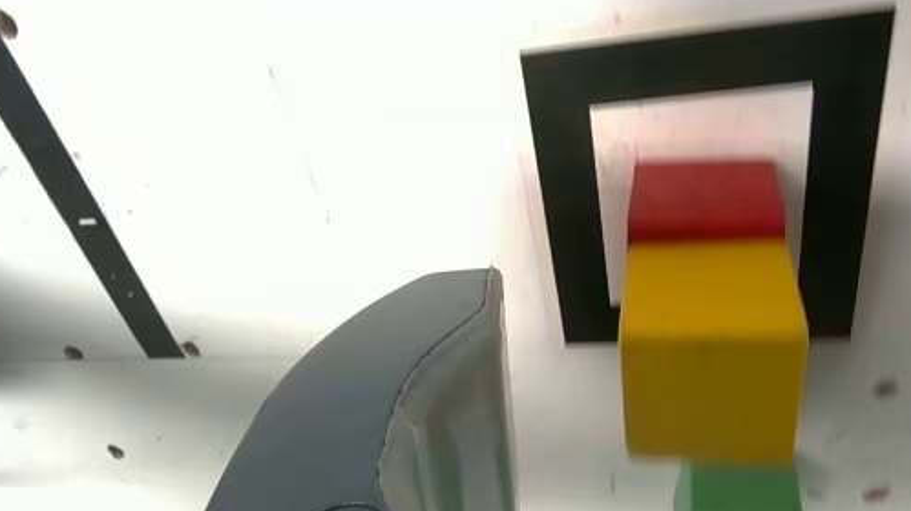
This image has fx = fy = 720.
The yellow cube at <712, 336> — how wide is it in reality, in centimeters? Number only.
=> 4
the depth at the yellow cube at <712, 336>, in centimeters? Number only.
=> 16
